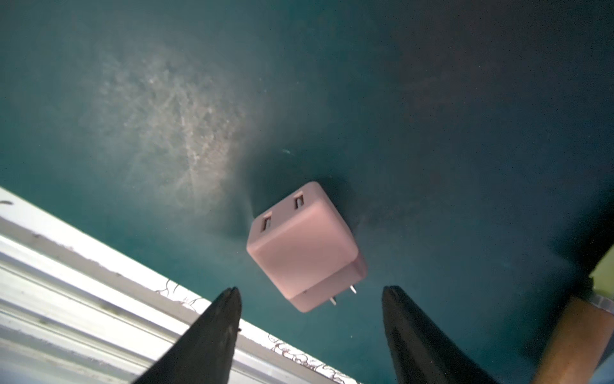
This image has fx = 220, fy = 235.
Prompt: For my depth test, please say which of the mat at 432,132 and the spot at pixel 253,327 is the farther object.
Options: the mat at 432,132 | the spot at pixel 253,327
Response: the spot at pixel 253,327

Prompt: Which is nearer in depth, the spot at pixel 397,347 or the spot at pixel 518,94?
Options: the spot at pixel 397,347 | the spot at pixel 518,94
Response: the spot at pixel 397,347

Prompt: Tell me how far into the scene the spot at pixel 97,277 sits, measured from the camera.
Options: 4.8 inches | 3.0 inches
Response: 4.8 inches

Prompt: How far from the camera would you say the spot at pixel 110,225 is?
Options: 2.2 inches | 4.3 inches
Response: 4.3 inches

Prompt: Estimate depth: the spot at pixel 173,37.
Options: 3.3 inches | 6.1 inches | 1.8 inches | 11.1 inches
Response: 3.3 inches

